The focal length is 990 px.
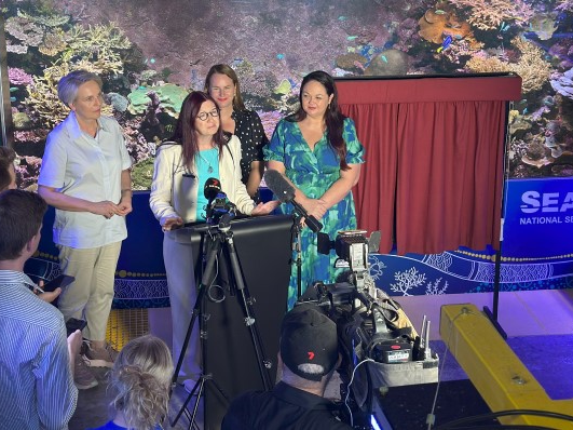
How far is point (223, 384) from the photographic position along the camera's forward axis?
15.3 feet

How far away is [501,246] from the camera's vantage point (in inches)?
258

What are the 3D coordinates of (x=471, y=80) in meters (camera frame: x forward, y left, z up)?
(6.04, -1.12, 0.82)

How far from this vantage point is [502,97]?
607cm

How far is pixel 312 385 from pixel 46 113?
12.9 ft

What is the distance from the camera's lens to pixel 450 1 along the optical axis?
20.6 feet

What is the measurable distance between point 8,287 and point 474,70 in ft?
13.7

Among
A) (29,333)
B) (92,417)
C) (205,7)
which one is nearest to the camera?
(29,333)

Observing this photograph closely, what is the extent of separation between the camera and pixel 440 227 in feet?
21.0

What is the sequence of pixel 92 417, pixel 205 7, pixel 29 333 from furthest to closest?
pixel 205 7
pixel 92 417
pixel 29 333

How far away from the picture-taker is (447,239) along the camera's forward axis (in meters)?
6.42

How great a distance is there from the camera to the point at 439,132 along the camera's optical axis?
622cm

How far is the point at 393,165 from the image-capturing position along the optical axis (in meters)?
6.24

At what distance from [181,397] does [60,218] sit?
1118mm

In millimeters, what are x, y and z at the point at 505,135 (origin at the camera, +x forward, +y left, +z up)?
(6195, -1371, 496)

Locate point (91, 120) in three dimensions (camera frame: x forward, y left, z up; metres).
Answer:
(5.08, 0.99, 0.48)

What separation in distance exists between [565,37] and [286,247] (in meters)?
2.85

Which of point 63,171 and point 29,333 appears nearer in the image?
point 29,333

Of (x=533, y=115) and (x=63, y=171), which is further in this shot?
(x=533, y=115)

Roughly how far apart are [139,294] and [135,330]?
24 cm

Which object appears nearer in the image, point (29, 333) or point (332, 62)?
point (29, 333)

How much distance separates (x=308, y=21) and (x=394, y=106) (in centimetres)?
77

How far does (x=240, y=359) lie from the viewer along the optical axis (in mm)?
4677
